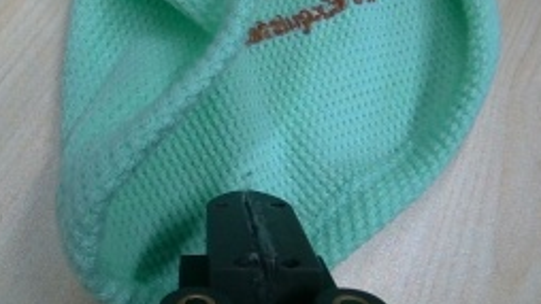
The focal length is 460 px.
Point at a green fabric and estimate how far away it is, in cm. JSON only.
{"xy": [258, 81], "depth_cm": 10.9}
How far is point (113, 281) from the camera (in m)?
0.096
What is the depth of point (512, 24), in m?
0.145
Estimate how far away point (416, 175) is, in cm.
12.2
